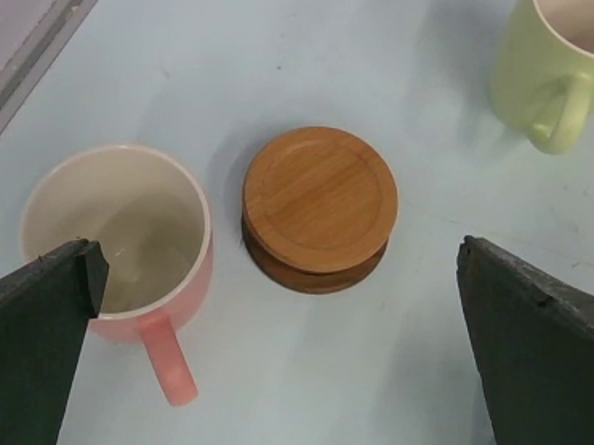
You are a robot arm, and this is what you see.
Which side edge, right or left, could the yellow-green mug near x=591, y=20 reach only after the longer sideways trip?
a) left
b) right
a)
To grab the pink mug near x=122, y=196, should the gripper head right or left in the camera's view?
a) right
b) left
b)
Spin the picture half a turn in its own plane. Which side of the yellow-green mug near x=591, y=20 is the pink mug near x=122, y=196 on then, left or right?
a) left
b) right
b)
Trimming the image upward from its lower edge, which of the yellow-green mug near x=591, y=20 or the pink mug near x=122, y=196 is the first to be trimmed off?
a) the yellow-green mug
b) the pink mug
b)
